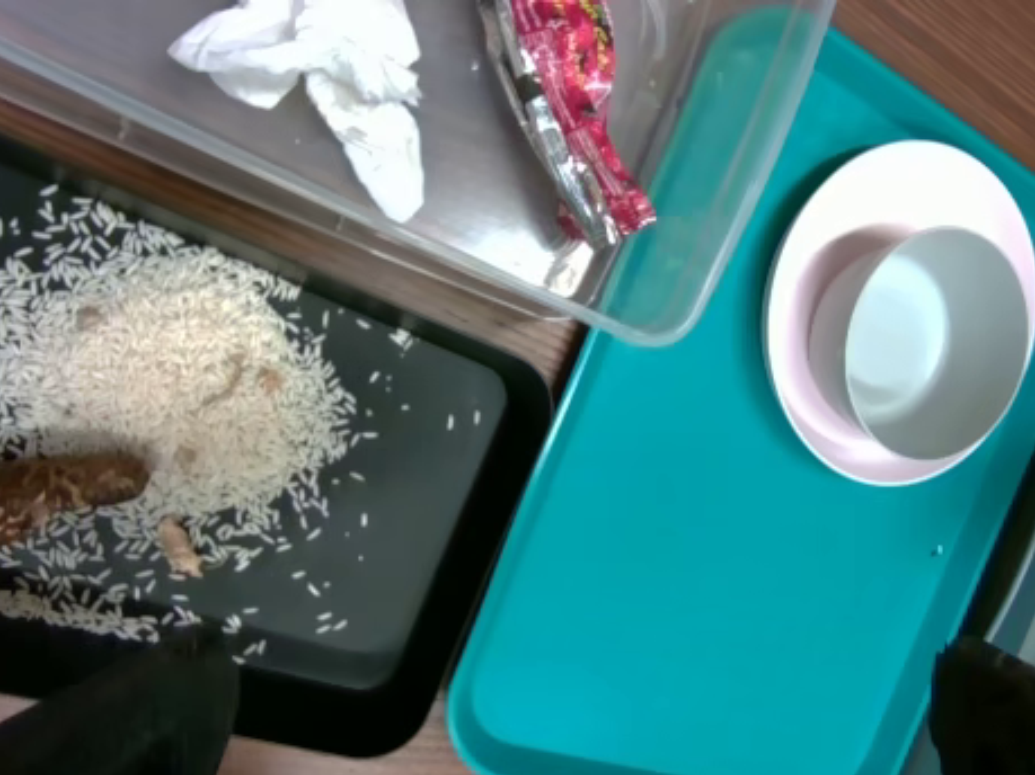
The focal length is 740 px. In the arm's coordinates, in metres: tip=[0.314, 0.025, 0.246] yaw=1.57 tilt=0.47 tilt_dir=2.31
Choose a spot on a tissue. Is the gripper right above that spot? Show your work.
Tissue: pixel (341, 43)
Going straight down, the gripper lands at: (387, 405)
Offset right in the picture ≈ -0.017 m
Offset up in the picture ≈ 0.137 m
Picture right, in the arm's axes = (cos(yaw), sin(yaw)) = (cos(1.57), sin(1.57)) = (0.001, 1.000)
Picture up, in the arm's axes = (-sin(yaw), cos(yaw)) = (-1.000, 0.001)
Move = offset right × picture right + offset up × picture up = -0.017 × (0.001, 1.000) + 0.137 × (-1.000, 0.001) = (-0.137, -0.017) m
New position = tip + move = (0.314, 0.025) + (-0.137, -0.017) = (0.177, 0.008) m
Length of the move = √((-0.137)² + (-0.017)²) = 0.138 m
Lined up (within 0.02 m)? 0.138 ≥ 0.02, so no
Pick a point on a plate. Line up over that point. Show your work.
Plate: pixel (912, 188)
Going straight down, the gripper lands at: (387, 405)
Offset right in the picture ≈ 0.279 m
Offset up in the picture ≈ 0.109 m
Picture right, in the arm's axes = (cos(yaw), sin(yaw)) = (cos(1.57), sin(1.57)) = (0.001, 1.000)
Picture up, in the arm's axes = (-sin(yaw), cos(yaw)) = (-1.000, 0.001)
Move = offset right × picture right + offset up × picture up = 0.279 × (0.001, 1.000) + 0.109 × (-1.000, 0.001) = (-0.109, 0.279) m
New position = tip + move = (0.314, 0.025) + (-0.109, 0.279) = (0.205, 0.304) m
Length of the move = √((-0.109)² + 0.279²) = 0.300 m
Lined up before the move (within 0.02 m)? 0.300 ≥ 0.02, so no
